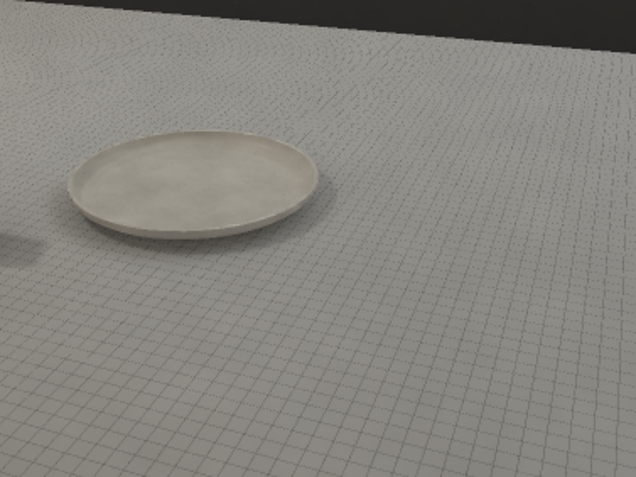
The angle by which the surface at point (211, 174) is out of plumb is 90°.
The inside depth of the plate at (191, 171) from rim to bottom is 11 mm.
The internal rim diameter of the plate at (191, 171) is 175 mm.
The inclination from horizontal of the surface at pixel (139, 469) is 0°.
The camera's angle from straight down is 62°.
